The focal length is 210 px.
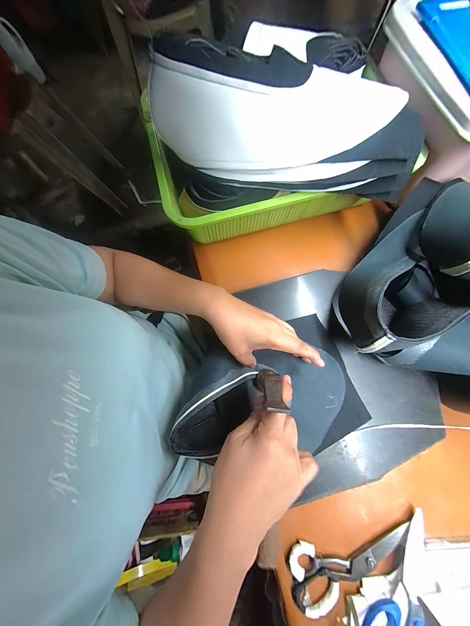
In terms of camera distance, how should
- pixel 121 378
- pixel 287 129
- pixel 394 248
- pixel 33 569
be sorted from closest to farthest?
pixel 33 569 → pixel 121 378 → pixel 287 129 → pixel 394 248

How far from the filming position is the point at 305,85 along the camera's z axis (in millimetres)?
211

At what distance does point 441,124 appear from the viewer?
28.2 centimetres

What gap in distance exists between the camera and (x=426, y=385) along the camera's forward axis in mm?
309

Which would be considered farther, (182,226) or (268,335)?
(182,226)

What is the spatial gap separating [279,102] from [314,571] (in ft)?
1.89

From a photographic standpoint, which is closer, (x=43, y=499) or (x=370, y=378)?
(x=43, y=499)

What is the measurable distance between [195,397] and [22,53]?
2.02 m

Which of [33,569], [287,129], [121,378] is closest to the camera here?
[33,569]

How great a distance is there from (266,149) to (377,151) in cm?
13.9

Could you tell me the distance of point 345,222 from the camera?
0.39 meters

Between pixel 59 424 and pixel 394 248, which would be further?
pixel 394 248

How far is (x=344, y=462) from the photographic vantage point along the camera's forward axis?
0.29 meters

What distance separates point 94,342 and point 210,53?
34.7cm

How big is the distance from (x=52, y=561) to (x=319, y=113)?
1.614ft

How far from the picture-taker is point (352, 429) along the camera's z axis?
29.2cm

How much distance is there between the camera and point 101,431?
0.677 feet

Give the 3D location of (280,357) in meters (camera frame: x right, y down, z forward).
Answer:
(0.071, 0.070, 0.322)

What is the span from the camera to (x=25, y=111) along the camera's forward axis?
65.1 centimetres

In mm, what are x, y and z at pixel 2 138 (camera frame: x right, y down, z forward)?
(-734, -548, 647)

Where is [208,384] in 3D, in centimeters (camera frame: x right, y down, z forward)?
(-3.6, 9.8, 28.2)

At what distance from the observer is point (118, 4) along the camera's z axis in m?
0.78

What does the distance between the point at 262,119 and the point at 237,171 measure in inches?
2.41
